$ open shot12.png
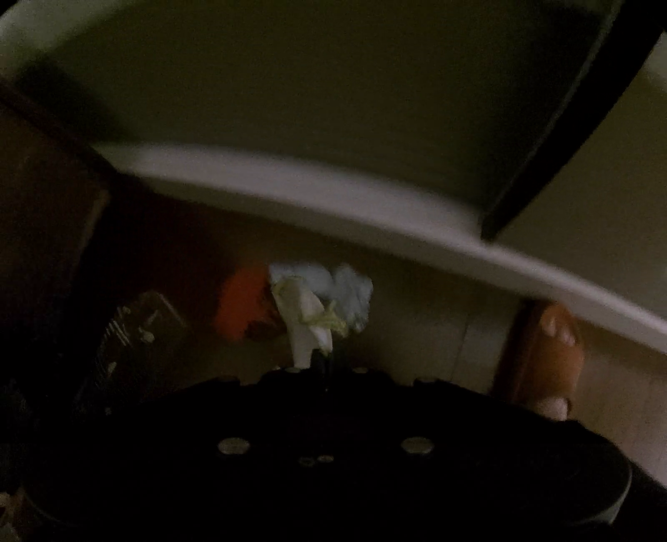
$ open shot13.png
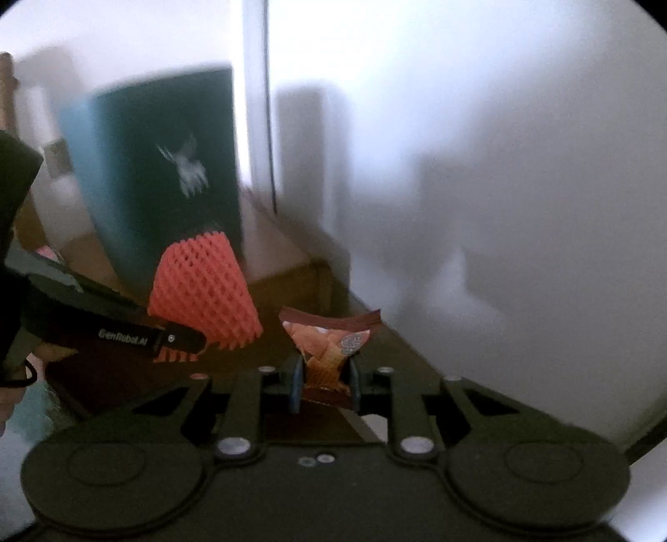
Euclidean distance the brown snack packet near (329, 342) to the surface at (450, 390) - 53 millimeters
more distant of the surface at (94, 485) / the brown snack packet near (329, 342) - The brown snack packet near (329, 342)
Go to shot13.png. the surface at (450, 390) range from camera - 78 millimeters
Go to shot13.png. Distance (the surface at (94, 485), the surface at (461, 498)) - 65 millimeters
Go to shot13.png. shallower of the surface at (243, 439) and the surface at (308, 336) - The surface at (243, 439)
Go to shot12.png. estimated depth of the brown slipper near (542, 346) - 313 millimeters
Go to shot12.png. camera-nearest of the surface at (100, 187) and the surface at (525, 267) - The surface at (525, 267)
